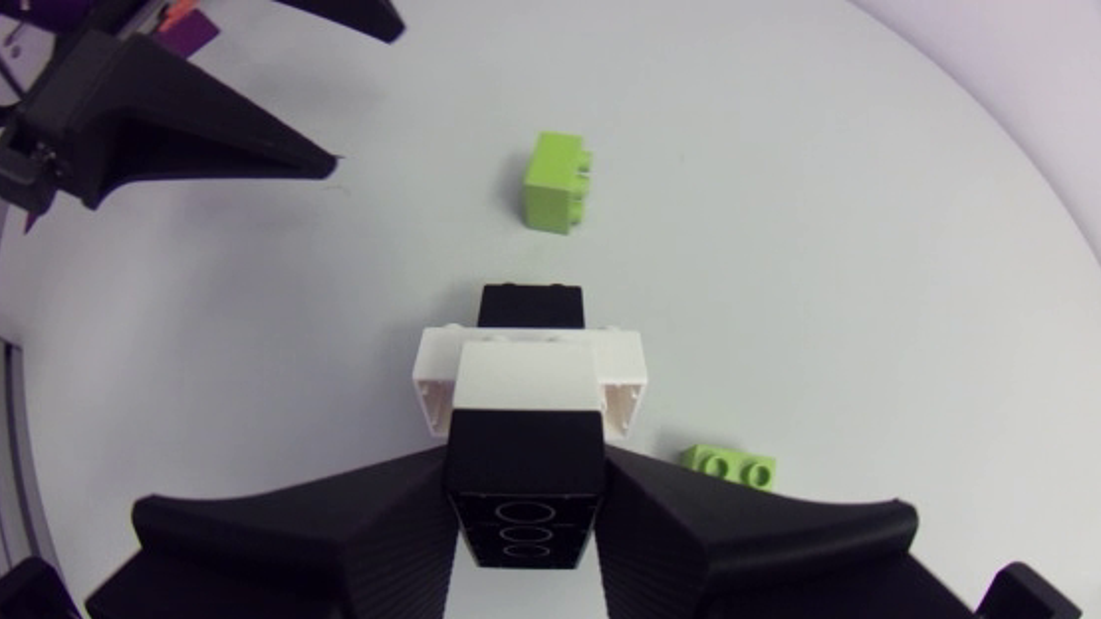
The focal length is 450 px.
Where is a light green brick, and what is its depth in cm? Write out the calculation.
Pixel: (556, 181)
Opposite edges: (524, 177), (587, 188)
Apparent size = √((587 - 524)² + (188 - 177)²) = 64 px
Physical size ≈ 2.5 cm
Distance from the camera = focal length × physical size / apparent size = 450 × 2.5 / 64 = 17.6 cm
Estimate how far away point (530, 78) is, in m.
0.24
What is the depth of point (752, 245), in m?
0.19
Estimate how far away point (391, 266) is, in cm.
19.3
